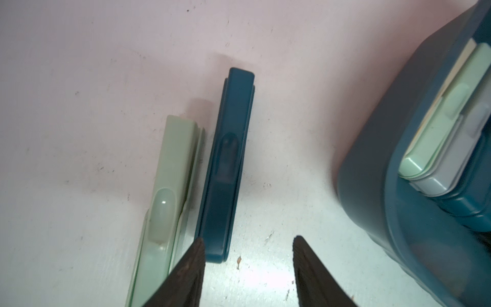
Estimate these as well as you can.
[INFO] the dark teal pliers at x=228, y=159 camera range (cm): 12.9
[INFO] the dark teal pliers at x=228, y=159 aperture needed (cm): 2.6
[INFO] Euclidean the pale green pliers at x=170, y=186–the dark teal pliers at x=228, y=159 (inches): 1.7
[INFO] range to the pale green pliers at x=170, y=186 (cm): 11.8
